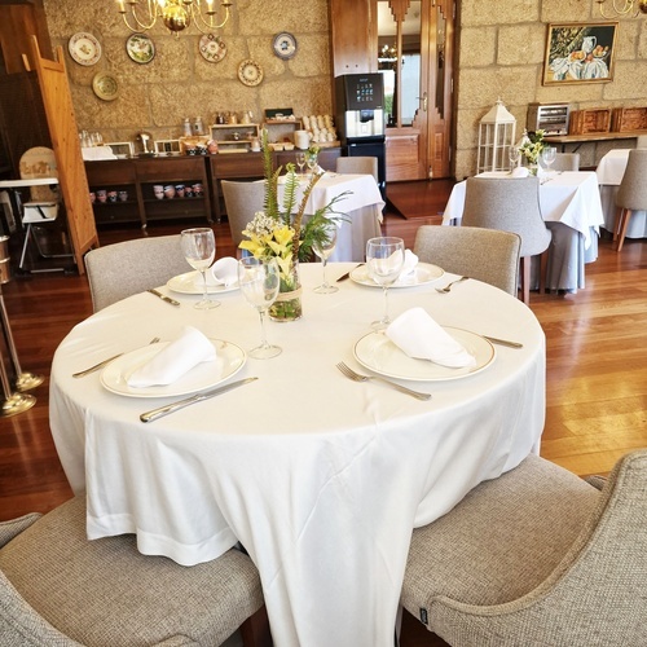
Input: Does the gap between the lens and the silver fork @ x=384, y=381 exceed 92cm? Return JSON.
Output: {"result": true}
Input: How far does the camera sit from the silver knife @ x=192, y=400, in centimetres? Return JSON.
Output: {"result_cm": 146}
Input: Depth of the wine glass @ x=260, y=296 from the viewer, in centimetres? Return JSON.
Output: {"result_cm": 160}
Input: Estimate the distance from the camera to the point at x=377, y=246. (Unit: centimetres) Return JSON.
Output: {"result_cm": 173}
